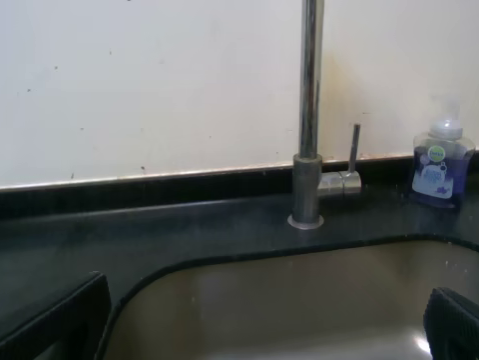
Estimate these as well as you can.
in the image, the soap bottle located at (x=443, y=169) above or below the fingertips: above
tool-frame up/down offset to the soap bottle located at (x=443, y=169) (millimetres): down: 124
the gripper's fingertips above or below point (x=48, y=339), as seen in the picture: above
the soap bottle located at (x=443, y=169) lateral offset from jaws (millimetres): right: 242
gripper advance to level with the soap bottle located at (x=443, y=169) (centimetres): 34.8
